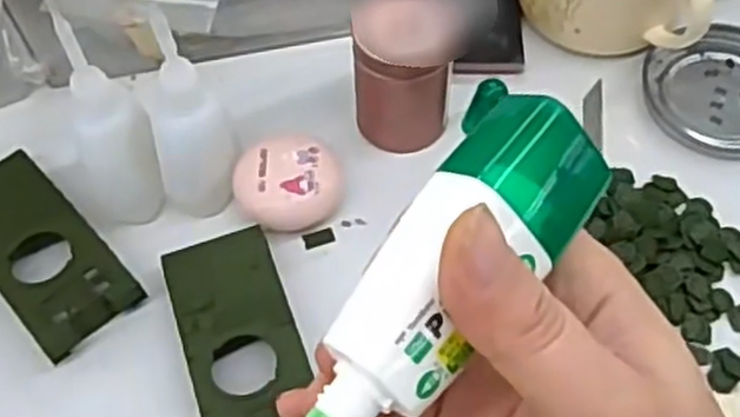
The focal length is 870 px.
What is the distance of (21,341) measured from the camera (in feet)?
1.190

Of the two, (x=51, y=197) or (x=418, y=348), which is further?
(x=51, y=197)

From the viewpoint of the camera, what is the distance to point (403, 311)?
181mm

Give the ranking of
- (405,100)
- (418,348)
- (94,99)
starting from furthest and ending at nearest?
(405,100), (94,99), (418,348)

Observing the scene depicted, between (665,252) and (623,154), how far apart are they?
0.059 metres

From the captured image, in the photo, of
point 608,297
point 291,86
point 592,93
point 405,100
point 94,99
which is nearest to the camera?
point 608,297

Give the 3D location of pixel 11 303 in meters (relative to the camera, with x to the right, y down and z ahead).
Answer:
(-0.149, 0.039, 0.363)

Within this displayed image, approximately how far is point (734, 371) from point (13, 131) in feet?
1.140

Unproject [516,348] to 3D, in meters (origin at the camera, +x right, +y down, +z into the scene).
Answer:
(0.029, 0.028, 0.176)

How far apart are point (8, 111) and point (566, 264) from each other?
0.329 metres

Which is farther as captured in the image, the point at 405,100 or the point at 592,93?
the point at 592,93

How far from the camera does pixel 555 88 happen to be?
0.439 m

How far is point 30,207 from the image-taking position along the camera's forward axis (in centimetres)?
39.2

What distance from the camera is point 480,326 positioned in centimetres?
17.6

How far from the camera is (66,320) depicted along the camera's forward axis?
14.03 inches

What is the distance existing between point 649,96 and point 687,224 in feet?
0.256

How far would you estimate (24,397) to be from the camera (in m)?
0.354

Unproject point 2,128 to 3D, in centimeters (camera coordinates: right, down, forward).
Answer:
(-18.2, -3.9, 43.2)

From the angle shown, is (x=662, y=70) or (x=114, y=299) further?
(x=662, y=70)

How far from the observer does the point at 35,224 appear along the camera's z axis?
38.4 cm

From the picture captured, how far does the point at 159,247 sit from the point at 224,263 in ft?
0.116

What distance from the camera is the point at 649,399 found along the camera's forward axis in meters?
0.180

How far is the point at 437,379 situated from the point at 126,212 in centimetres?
24.2
